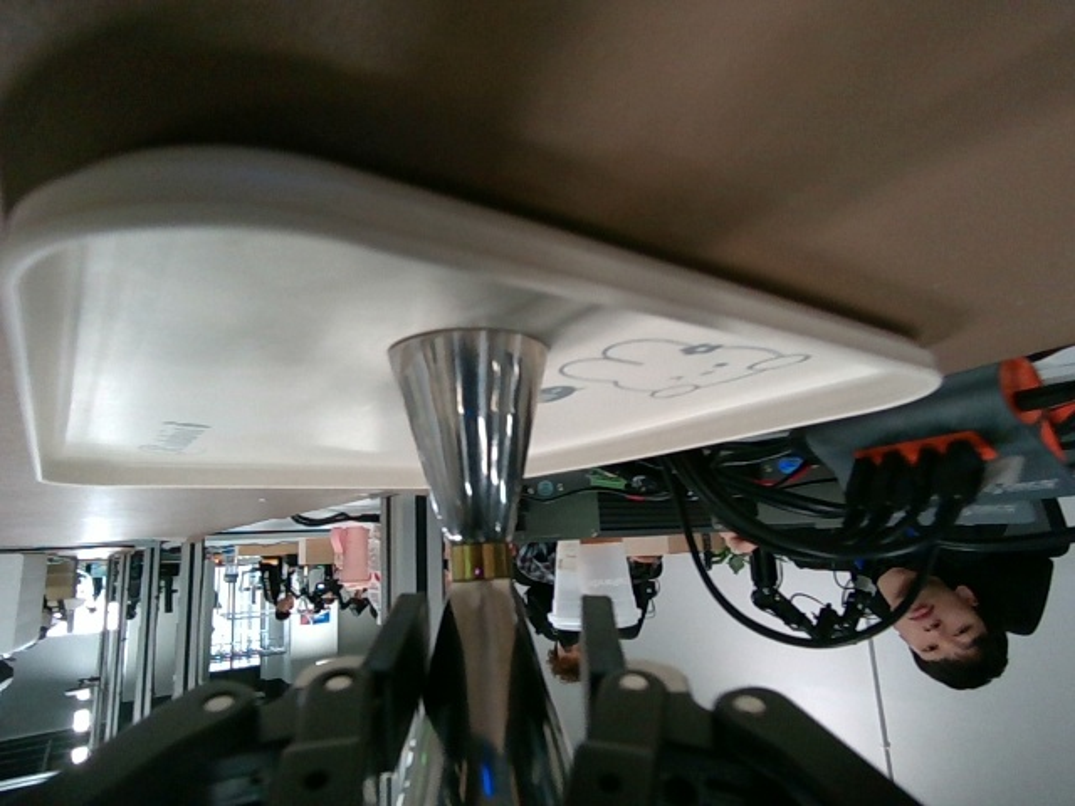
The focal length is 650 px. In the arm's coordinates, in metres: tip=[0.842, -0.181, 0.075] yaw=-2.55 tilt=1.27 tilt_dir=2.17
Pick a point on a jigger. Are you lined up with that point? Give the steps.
Jigger: at (494, 748)
Where the gripper would land if lowered vertically: (486, 368)
Error right in the picture ≈ 0.001 m
Error up in the picture ≈ 0.037 m, after correcting for the viewing angle (in raw pixels, the point is below the landing spot)
Picture right, in the arm's axes = (cos(yaw), sin(yaw)) = (cos(-2.55), sin(-2.55)) = (-0.830, -0.558)
Picture up, in the arm's axes = (-sin(yaw), cos(yaw)) = (0.558, -0.830)
Move = error right × picture right + error up × picture up = 0.001 × (-0.830, -0.558) + 0.037 × (0.558, -0.830) = (0.020, -0.031) m
New position = tip + move = (0.842, -0.181) + (0.020, -0.031) = (0.862, -0.212) m
Length of the move = √(0.020² + (-0.031)²) = 0.037 m
Lined up (within 0.02 m)? 0.037 ≥ 0.02, so no
